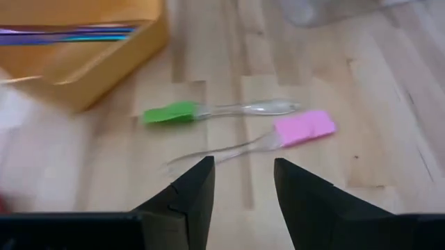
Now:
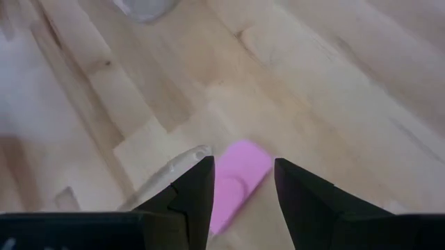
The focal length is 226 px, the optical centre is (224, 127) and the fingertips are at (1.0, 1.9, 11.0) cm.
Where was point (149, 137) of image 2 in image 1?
[266, 82]
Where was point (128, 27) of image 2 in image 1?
[283, 22]
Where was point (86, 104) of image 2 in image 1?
[237, 48]
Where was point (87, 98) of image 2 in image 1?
[239, 45]
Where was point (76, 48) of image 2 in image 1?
[244, 15]
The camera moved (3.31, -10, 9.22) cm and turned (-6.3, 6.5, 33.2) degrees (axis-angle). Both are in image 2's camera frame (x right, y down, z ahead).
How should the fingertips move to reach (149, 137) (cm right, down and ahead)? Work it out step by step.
Same point in image 1: (266, 82)
Lens distortion: small
With the camera's turn undone = (266, 82) rotated by (6.3, -6.5, -33.2) degrees = (203, 48)
Parallax in y = 48 − 137 = -89 px
Pixels from centre = 48 − 127 = -79 px
Depth = (focal length × move down − pixels from centre × move ahead) / parallax = (226 × (-10) − (-79) × 9.22) / (-89) = (-2260 − (-728.38)) / (-89) = -1531.62 / (-89) = 17.2 cm
Right of the camera = (x − centre x) × depth / focal length = (149 − 224) × 17.2 / 226 = -5.7 cm
Down from the camera = (y − centre y) × depth / focal length = (137 − 127) × 17.2 / 226 = 0.8 cm
From the fingertips = (right, down, depth) − fingertips = (-5.7, 0.8, 17.2) − (1.0, 1.9, 11.0) = (-6.7, -1.1, 6.2) cm
Would closing now pinch that exact spot? no
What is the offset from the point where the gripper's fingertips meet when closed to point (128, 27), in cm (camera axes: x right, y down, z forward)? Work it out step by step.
Same point in image 1: (283, 22)
Lens distortion: small
With the camera's turn undone = (283, 22) rotated by (6.3, -6.5, -33.2) degrees = (183, -17)
Parallax in x = 183 − 128 = 55 px
Pixels from centre = 183 − 224 = -41 px
Depth = (focal length × move right − pixels from centre × move ahead) / parallax = (226 × 3.31 − (-41) × 9.22) / 55 = (748.06 − (-378.02)) / 55 = 1126.08 / 55 = 20.5 cm
Right of the camera ≈ -8.8 cm
Down from the camera ≈ -9.2 cm
From the fingertips = (right, down, depth) − fingertips = (-8.8, -9.2, 20.5) − (1.0, 1.9, 11.0) = (-9.8, -11.1, 9.5) cm
Would closing now pinch that exact spot? no
